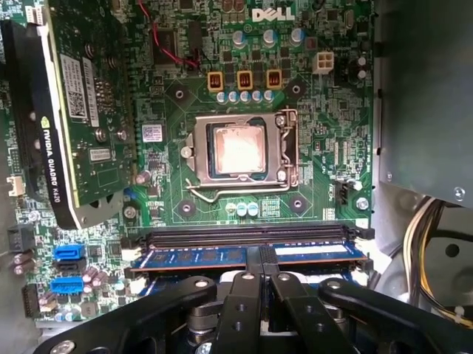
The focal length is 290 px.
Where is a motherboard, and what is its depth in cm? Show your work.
Position in the image: (205, 113)
Opposite edges: (8, 160), (370, 160)
Size in pixels = 370 - 8 = 362 px
Actual size ~ 24.3 cm
Depth = focal length * actual size / size in pixels = 290 * 24.3 / 362 = 19.5 cm
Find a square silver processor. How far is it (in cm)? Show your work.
Position in the image: (239, 144)
Opposite edges: (214, 150), (265, 149)
Size in pixels = sqrt((265 - 214)**2 + (150 - 149)**2) = 51 px
Actual size ~ 3.3 cm
Depth = focal length * actual size / size in pixels = 290 * 3.3 / 51 = 18.8 cm
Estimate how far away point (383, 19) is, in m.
0.186
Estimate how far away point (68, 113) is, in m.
0.122
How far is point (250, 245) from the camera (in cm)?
18.9
